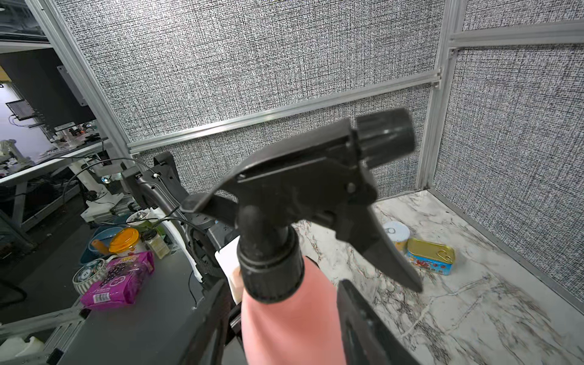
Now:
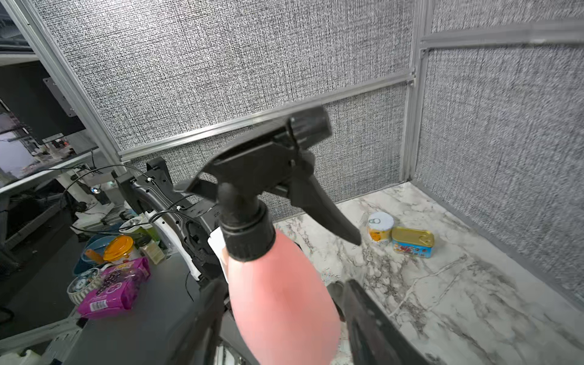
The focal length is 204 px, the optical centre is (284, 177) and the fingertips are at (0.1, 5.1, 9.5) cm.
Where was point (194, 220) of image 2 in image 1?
[201, 230]
